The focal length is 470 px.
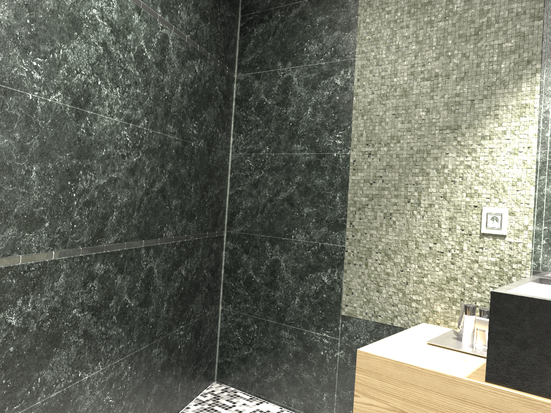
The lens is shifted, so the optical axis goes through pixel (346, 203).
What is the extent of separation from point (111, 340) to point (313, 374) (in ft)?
3.97

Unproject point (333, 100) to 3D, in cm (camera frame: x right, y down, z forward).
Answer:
(-7, -63, 286)

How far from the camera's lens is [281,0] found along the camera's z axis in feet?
10.3

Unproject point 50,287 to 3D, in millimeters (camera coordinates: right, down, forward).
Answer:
(-1092, 312, 1738)

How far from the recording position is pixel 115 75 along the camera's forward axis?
2.03 m

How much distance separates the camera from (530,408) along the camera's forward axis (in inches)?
61.1

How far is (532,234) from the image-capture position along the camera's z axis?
218cm

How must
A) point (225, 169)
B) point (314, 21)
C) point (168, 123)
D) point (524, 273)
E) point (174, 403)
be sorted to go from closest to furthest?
point (524, 273) → point (168, 123) → point (174, 403) → point (314, 21) → point (225, 169)

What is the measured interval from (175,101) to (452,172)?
1530 millimetres

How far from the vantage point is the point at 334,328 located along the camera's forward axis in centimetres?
279

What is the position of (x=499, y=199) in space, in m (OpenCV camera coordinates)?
(0.74, -0.02, 2.27)

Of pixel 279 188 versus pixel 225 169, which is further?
pixel 225 169

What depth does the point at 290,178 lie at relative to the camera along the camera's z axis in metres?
3.03

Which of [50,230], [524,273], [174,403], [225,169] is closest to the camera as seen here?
[50,230]

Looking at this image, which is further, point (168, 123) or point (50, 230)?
point (168, 123)

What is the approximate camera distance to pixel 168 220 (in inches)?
101

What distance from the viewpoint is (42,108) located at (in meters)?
1.64

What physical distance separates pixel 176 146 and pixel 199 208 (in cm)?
48

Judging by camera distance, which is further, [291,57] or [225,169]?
[225,169]

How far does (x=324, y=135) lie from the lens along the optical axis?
9.47 ft

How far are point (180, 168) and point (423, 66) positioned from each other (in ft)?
4.79

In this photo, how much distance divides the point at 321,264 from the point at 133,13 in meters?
1.65

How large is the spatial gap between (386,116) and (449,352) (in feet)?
4.31
